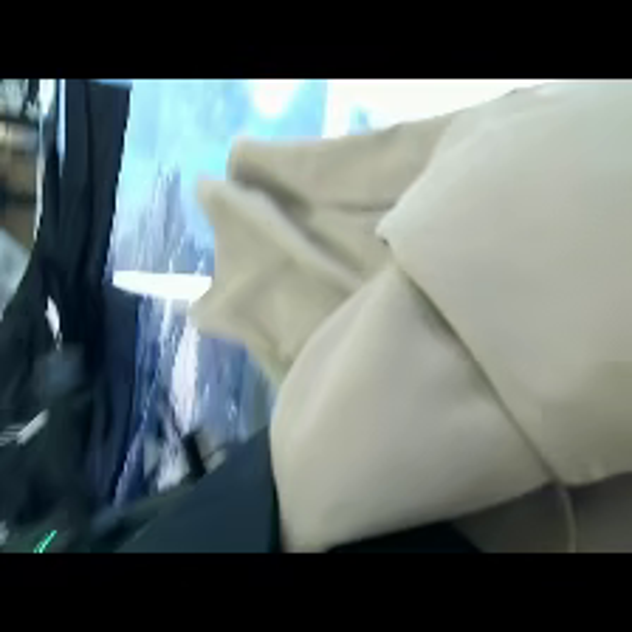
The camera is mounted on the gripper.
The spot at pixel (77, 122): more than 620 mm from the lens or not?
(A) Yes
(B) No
A
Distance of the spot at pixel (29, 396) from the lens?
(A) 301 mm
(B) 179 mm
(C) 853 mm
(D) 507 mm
C
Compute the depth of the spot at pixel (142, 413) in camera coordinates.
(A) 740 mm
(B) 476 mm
A
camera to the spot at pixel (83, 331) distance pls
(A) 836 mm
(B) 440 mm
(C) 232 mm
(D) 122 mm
A
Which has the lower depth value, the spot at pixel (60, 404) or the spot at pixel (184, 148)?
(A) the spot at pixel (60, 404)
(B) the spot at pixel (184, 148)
B
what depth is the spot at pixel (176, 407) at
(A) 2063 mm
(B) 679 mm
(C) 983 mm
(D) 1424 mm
B
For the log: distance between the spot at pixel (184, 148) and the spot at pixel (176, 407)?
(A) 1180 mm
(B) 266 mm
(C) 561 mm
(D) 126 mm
B
